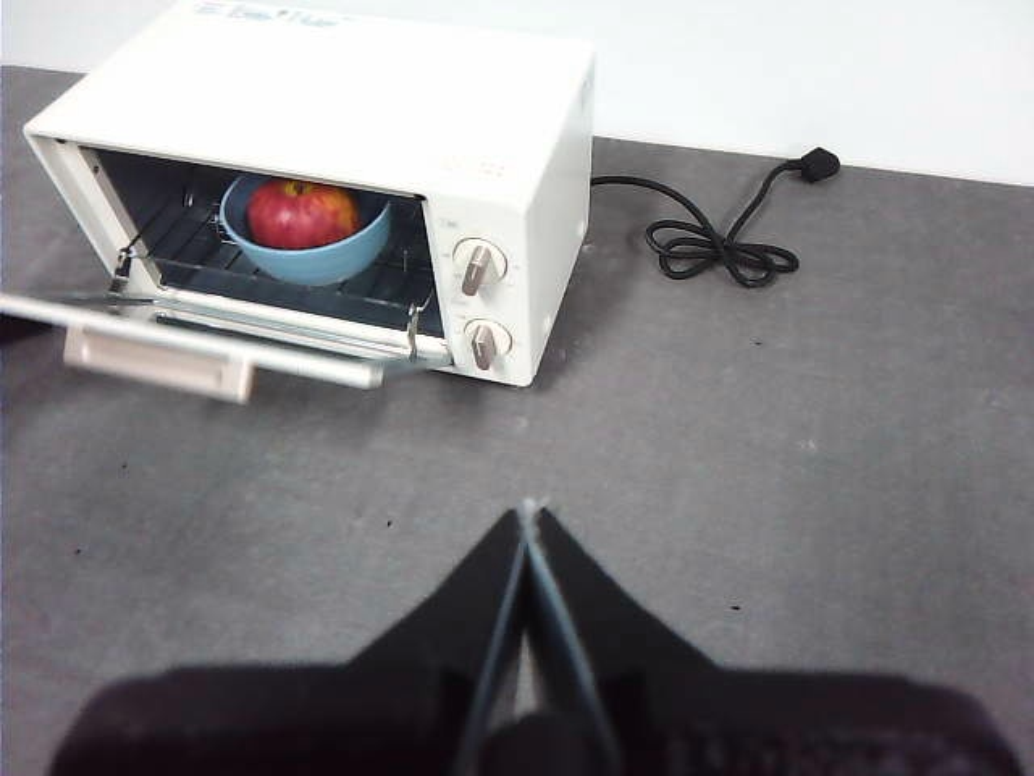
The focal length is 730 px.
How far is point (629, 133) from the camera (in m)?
0.83
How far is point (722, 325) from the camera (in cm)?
64.7
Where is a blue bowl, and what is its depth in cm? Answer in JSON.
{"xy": [332, 262], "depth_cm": 51.8}
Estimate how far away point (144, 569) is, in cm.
50.7
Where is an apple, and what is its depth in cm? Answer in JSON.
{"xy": [293, 214], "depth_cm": 50.7}
